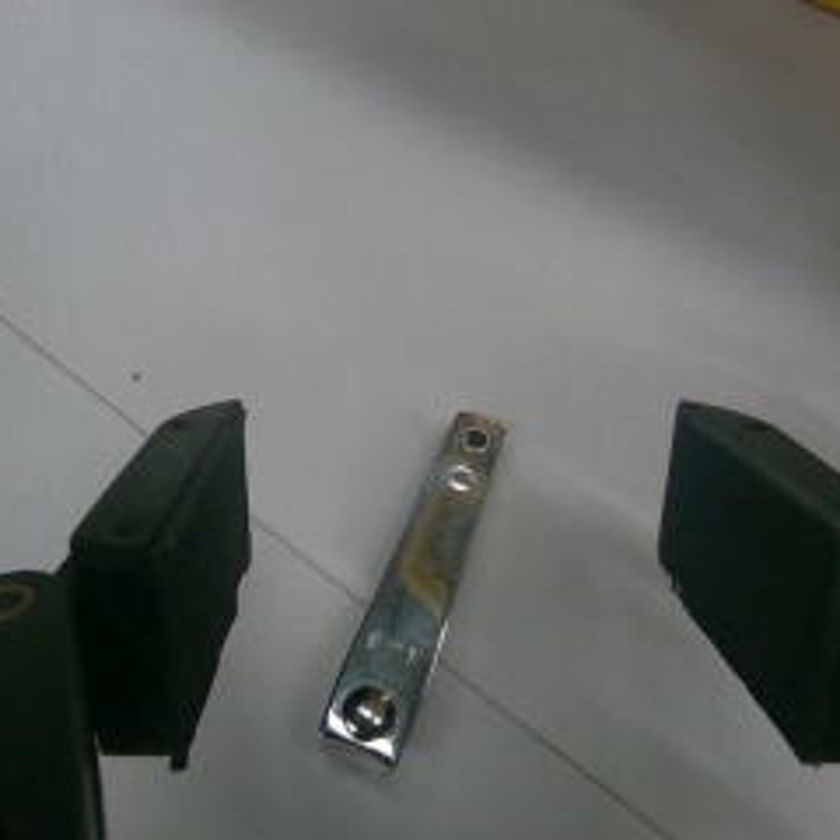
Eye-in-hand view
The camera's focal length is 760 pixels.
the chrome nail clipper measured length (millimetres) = 55
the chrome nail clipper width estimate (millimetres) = 11
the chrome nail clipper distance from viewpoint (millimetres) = 115
